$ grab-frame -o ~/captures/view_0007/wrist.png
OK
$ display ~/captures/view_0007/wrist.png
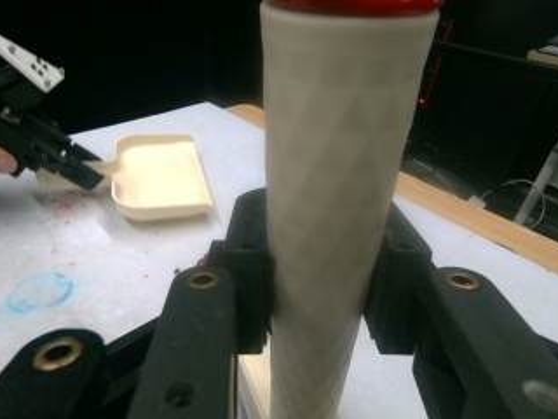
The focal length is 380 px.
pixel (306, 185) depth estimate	0.06 metres
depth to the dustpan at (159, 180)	0.45 metres
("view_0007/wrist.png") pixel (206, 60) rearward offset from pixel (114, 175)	0.90 metres
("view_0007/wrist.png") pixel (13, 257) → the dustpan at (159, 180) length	0.17 metres
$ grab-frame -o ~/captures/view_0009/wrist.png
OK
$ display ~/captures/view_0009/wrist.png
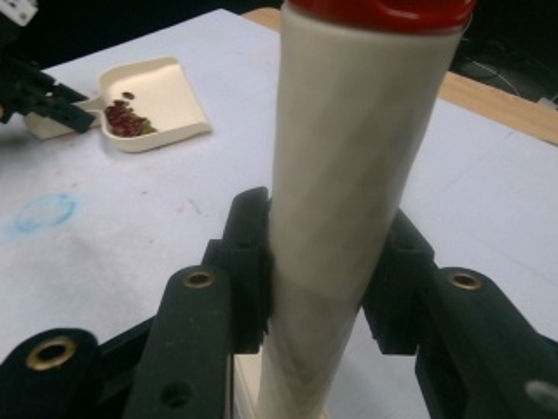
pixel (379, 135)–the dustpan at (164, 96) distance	0.44 metres
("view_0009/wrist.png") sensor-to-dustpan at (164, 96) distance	0.45 metres
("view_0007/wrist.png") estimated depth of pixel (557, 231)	1.60 metres
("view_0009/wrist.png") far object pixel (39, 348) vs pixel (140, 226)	Pixel (140, 226)
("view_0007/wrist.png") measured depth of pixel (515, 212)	1.59 metres
